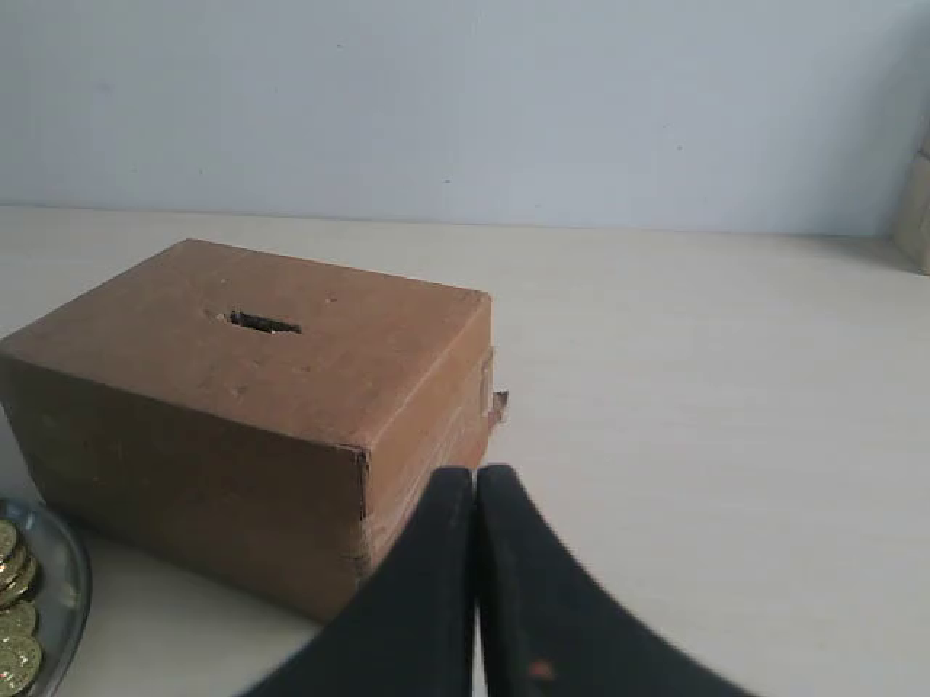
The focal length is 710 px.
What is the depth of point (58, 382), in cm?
32.2
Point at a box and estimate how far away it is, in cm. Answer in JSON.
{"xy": [246, 407], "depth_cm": 28.7}
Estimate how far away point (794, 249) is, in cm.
63.5
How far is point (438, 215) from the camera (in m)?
0.701
